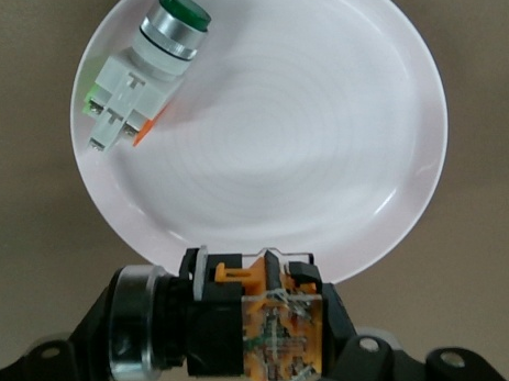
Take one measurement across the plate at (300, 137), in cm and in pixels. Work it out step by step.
True span ≈ 18.0 cm
Edge pixels: (71, 101), (446, 124)
Span in pixels = √((446 - 71)² + (124 - 101)²) = 376 px
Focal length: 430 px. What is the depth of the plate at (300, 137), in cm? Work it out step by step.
Depth = focal length × true span / span in pixels = 430 × 18.0 / 376 = 20.6 cm
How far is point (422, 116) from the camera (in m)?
0.205
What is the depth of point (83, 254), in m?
0.270
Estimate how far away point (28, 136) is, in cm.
23.9
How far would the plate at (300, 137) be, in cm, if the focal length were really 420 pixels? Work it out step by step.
Depth = focal length × true span / span in pixels = 420 × 18.0 / 376 = 20.1 cm
